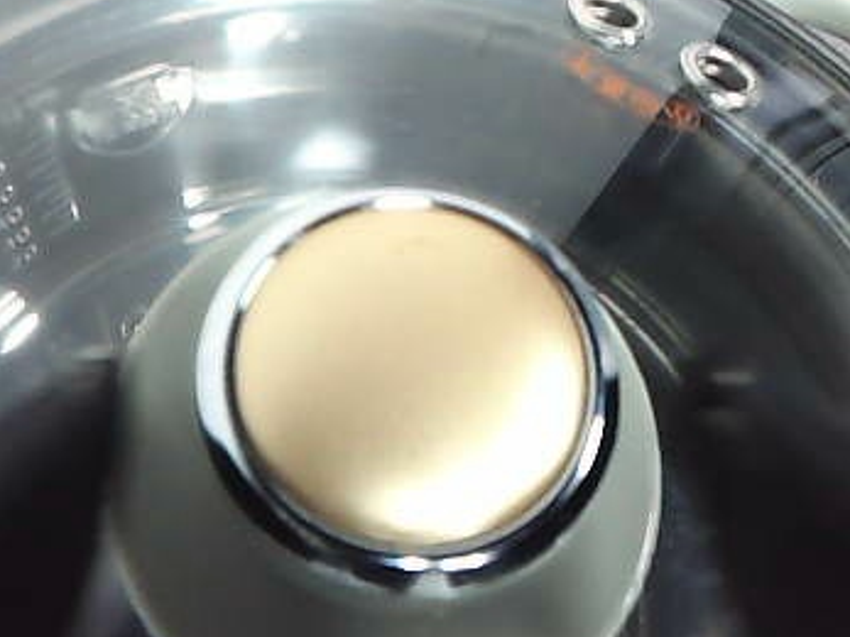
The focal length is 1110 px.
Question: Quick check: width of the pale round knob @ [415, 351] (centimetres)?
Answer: Around 3.9 centimetres, I'd say.

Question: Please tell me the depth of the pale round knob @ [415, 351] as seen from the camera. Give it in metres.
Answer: Its depth is about 0.124 metres.

